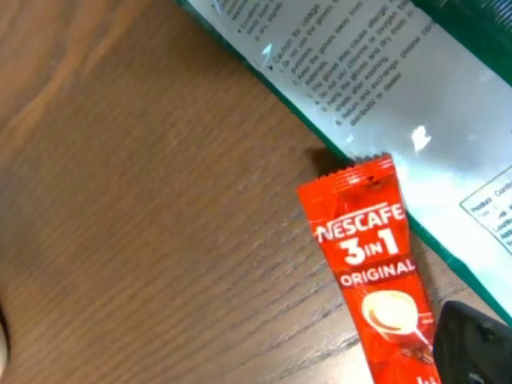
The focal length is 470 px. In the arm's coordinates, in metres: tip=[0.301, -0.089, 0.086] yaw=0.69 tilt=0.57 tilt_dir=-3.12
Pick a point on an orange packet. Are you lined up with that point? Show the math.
Orange packet: pixel (353, 199)
Where the gripper would land: (304, 247)
Offset right in the image: about 0.019 m
Offset up in the image: about 0.022 m
Image right, in the arm's axes = (cos(yaw), sin(yaw)) = (cos(0.69), sin(0.69)) = (0.771, 0.637)
Image up, in the arm's axes = (-sin(yaw), cos(yaw)) = (-0.637, 0.771)
Move = offset right * image right + offset up * image up = 0.019 * (0.771, 0.637) + 0.022 * (-0.637, 0.771) = (0.001, 0.029) m
New position = tip + move = (0.301, -0.089) + (0.001, 0.029) = (0.302, -0.060) m
Distance to move = sqrt(0.001^2 + 0.029^2) = 0.029 m
Lined up (within 0.02 m)? 0.029 >= 0.02, so no
